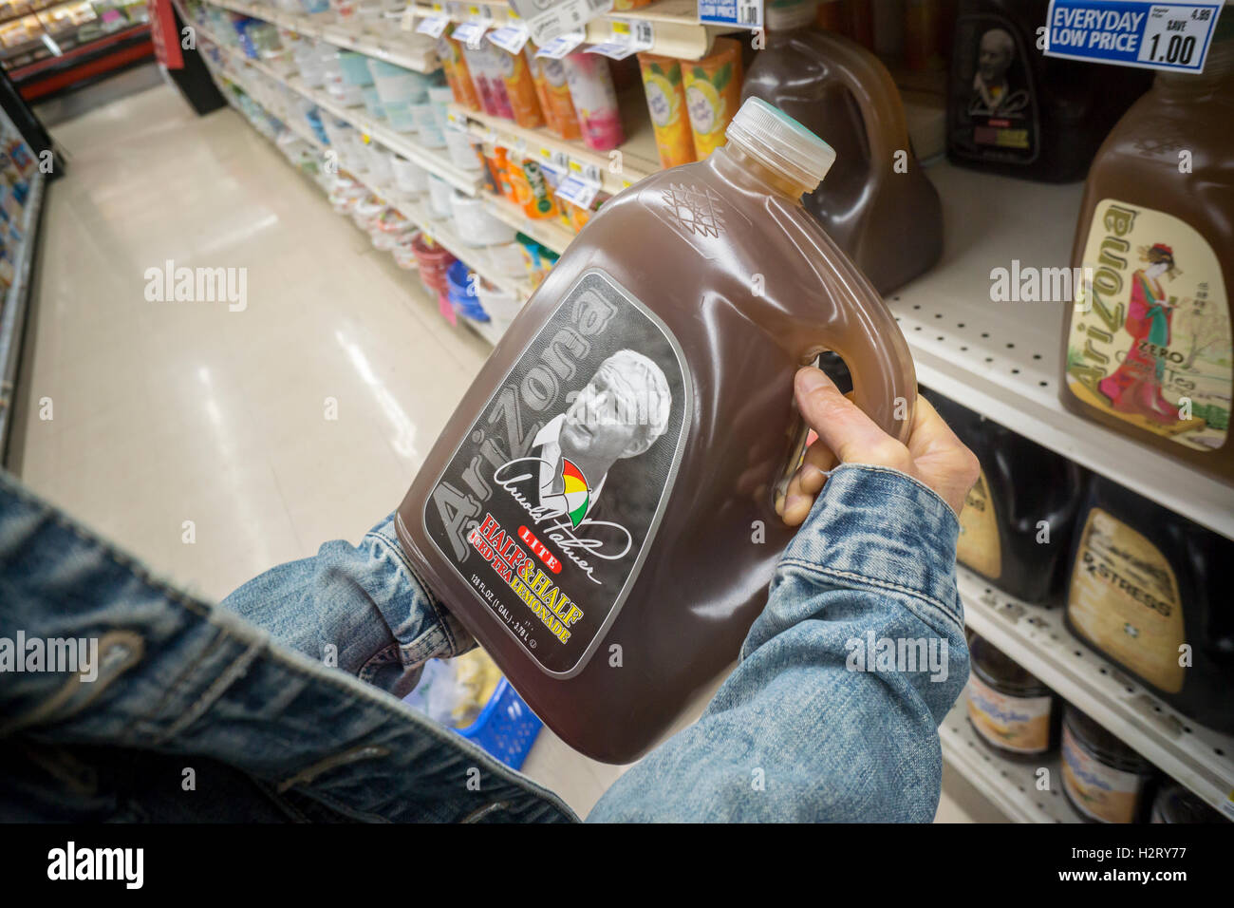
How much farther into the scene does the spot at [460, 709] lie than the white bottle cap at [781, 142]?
approximately 47.7 cm
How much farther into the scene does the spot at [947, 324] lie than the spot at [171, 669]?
approximately 29.1 cm
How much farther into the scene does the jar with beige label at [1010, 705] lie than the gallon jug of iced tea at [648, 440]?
approximately 28.7 cm
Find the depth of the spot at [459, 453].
approximately 44.3 cm
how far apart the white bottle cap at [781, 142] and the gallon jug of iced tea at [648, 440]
approximately 14.5 cm
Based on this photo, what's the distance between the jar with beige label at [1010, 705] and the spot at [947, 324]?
approximately 33.8 cm
